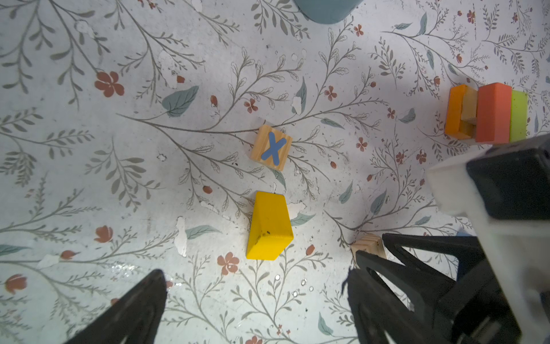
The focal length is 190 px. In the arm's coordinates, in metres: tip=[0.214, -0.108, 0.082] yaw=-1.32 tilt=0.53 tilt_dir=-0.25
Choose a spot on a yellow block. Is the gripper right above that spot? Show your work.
Yellow block: at (270, 237)
Going straight down, the gripper lands at: (231, 230)
Gap right in the image ~ 0.027 m
Gap up in the image ~ 0.001 m
Image right, in the arm's axes = (cos(yaw), sin(yaw)) = (cos(-1.32), sin(-1.32)) = (0.248, -0.969)
Image up, in the arm's axes = (-sin(yaw), cos(yaw)) = (0.969, 0.248)
Move = gap right * image right + gap up * image up = 0.027 * (0.248, -0.969) + 0.001 * (0.969, 0.248) = (0.008, -0.026) m
Target = tip + move = (0.214, -0.108) + (0.008, -0.026) = (0.222, -0.134) m
Length of the move = sqrt(0.008**2 + (-0.026)**2) = 0.027 m
Lined up (within 0.02 m)? 0.027 >= 0.02, so no
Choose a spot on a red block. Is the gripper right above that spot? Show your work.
Red block: at (487, 125)
Going straight down, the gripper lands at: (231, 230)
Gap right in the image ~ 0.281 m
Gap up in the image ~ 0.096 m
Image right, in the arm's axes = (cos(yaw), sin(yaw)) = (cos(-1.32), sin(-1.32)) = (0.248, -0.969)
Image up, in the arm's axes = (-sin(yaw), cos(yaw)) = (0.969, 0.248)
Move = gap right * image right + gap up * image up = 0.281 * (0.248, -0.969) + 0.096 * (0.969, 0.248) = (0.163, -0.248) m
Target = tip + move = (0.214, -0.108) + (0.163, -0.248) = (0.377, -0.356) m
Length of the move = sqrt(0.163**2 + (-0.248)**2) = 0.297 m
Lined up (within 0.02 m)? 0.297 >= 0.02, so no
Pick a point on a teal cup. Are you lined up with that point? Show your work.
Teal cup: at (323, 11)
Going straight down, the gripper lands at: (231, 230)
Gap right in the image ~ 0.082 m
Gap up in the image ~ 0.187 m
Image right, in the arm's axes = (cos(yaw), sin(yaw)) = (cos(-1.32), sin(-1.32)) = (0.248, -0.969)
Image up, in the arm's axes = (-sin(yaw), cos(yaw)) = (0.969, 0.248)
Move = gap right * image right + gap up * image up = 0.082 * (0.248, -0.969) + 0.187 * (0.969, 0.248) = (0.202, -0.033) m
Target = tip + move = (0.214, -0.108) + (0.202, -0.033) = (0.416, -0.141) m
Length of the move = sqrt(0.202**2 + (-0.033)**2) = 0.205 m
Lined up (within 0.02 m)? 0.205 >= 0.02, so no
